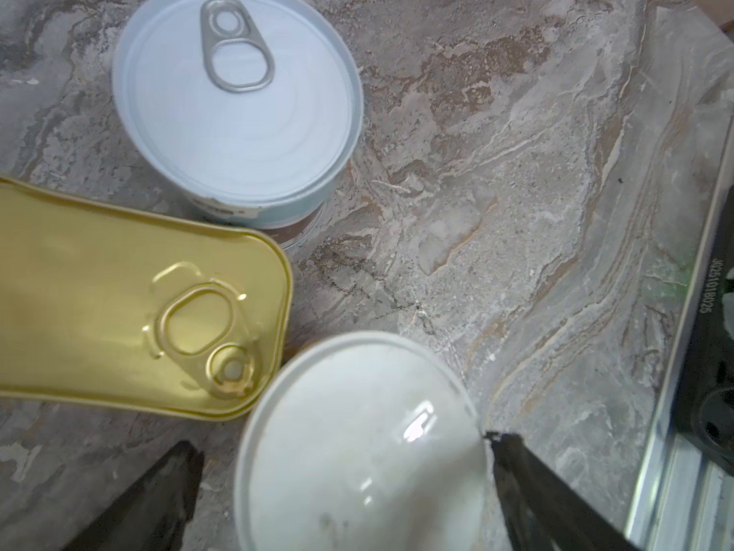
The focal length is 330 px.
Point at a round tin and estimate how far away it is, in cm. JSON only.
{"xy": [238, 92], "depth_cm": 10.5}
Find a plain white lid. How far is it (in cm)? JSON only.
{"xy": [361, 460], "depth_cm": 8.0}
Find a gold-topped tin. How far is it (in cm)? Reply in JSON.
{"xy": [53, 296], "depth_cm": 9.2}
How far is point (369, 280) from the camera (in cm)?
16.8
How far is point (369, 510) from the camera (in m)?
0.078
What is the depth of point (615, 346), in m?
0.201
